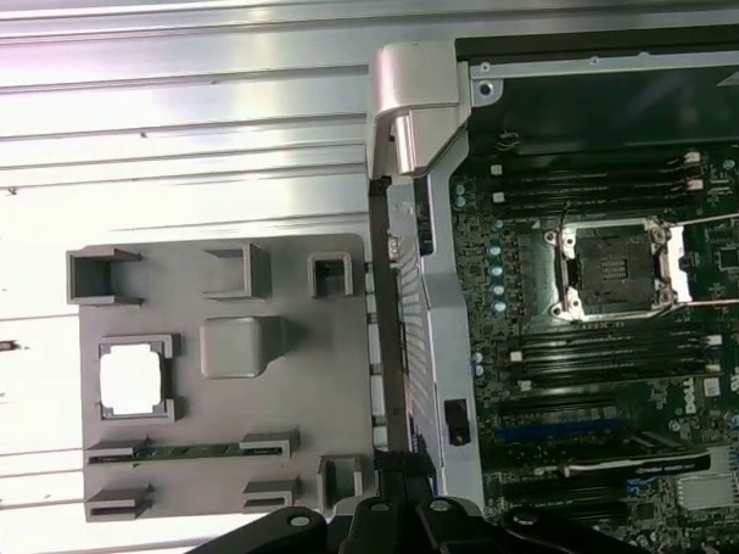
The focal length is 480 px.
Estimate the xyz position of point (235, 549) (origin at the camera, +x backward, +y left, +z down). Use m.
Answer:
(-0.095, 0.027, 0.055)

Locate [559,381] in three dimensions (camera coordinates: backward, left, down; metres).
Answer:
(-0.356, -0.142, 0.078)

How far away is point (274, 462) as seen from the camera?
360 millimetres

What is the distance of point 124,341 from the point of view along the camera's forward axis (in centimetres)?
35.3

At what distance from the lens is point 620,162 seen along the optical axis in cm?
36.7

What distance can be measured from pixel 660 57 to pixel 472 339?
0.21 metres

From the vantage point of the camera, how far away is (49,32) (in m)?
0.39

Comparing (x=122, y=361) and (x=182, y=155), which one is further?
(x=182, y=155)

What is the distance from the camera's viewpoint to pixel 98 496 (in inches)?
13.52

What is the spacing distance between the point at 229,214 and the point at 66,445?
21.7 centimetres

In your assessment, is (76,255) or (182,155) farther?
(182,155)

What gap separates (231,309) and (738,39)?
13.27 inches

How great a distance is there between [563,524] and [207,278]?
0.32 meters

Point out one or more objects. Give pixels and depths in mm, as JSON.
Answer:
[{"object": "cpu", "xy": [134, 380], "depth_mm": 348}]

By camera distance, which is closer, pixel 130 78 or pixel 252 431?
pixel 252 431

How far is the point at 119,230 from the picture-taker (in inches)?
14.84

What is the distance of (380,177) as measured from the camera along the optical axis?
0.32 meters

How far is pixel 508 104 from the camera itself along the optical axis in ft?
0.86
